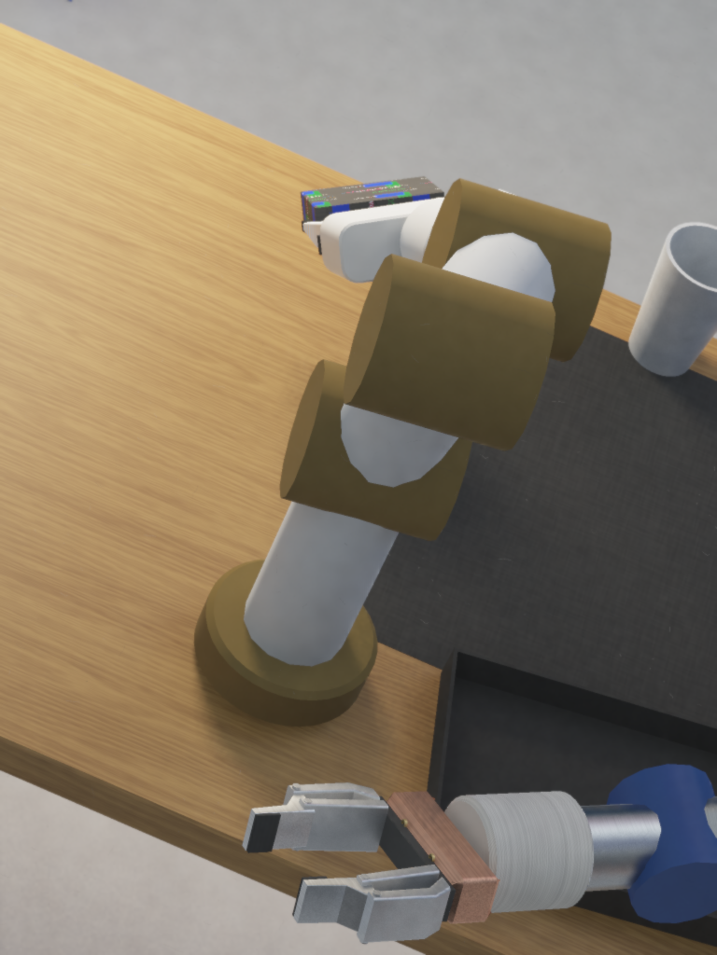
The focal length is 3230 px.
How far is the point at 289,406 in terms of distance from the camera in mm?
2177

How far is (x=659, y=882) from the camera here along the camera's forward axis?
5.827 ft

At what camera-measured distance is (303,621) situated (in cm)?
194.9

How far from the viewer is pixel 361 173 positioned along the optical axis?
349.5cm

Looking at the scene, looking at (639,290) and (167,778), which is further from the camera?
(639,290)

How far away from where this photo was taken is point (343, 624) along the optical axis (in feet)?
6.436

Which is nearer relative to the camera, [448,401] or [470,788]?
[448,401]

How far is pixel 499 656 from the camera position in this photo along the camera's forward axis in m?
2.085

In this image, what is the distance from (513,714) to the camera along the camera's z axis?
2051 mm

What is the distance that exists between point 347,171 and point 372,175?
0.028 meters

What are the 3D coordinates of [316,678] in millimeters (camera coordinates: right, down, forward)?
(-25, 123, 1977)

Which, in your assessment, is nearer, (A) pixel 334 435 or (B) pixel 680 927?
(A) pixel 334 435

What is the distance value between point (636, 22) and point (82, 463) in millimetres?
1898

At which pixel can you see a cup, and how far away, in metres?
(679, 302), 2.259 metres

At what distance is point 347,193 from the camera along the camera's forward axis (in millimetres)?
2152

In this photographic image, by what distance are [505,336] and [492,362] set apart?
0.64 inches

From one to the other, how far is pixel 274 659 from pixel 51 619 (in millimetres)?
140

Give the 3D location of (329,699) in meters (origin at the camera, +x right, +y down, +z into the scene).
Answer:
(-0.018, 0.136, 1.976)
